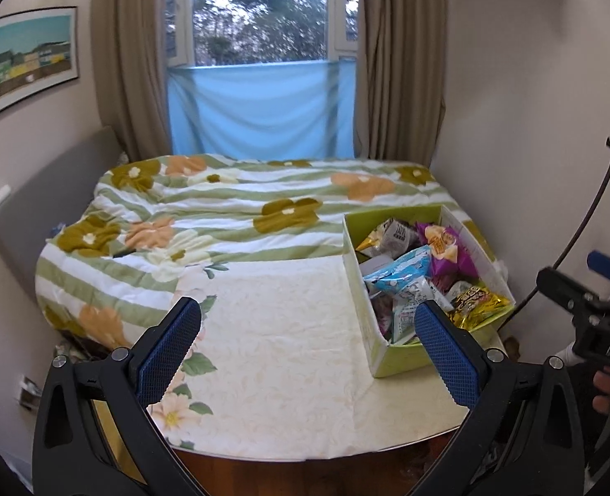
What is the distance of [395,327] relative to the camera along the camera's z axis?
33.7 cm

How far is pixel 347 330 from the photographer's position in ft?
1.503

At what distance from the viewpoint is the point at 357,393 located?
36.4 centimetres

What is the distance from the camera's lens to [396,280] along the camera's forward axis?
0.339 meters

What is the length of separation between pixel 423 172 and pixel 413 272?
1.213 metres

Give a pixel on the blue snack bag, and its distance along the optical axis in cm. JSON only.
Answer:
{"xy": [400, 271], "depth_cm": 35.3}

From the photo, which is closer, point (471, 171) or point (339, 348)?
point (339, 348)

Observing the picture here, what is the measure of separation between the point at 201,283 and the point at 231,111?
1352 millimetres

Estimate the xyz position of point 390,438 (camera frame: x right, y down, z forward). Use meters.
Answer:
(0.128, 0.299, 0.297)

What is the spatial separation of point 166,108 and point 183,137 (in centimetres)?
26.4

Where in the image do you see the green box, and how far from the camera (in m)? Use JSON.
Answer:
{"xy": [396, 350], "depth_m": 0.308}

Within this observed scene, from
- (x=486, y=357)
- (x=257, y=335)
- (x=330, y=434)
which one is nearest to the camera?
(x=486, y=357)

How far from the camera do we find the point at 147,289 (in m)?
0.770

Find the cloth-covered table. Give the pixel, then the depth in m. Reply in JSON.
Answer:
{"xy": [276, 348], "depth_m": 0.435}

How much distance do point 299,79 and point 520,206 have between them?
142.2 centimetres

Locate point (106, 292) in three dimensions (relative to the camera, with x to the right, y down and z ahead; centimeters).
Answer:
(-72.7, 17.9, 71.5)

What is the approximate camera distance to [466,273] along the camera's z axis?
0.410 meters

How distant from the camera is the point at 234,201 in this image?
1.094m

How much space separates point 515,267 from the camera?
81.0 cm

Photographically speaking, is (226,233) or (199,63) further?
(199,63)
